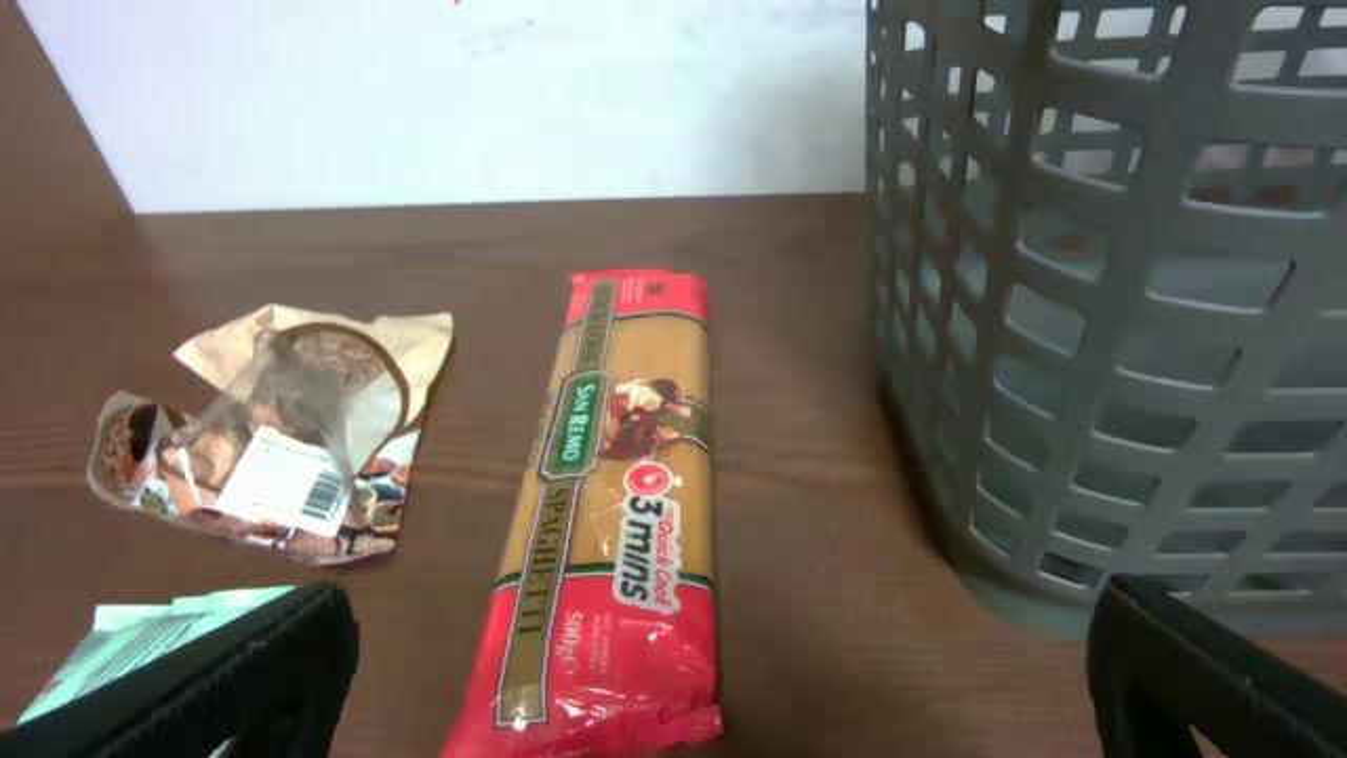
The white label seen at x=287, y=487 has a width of 50 mm.
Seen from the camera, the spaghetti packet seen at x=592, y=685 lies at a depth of 222 mm.
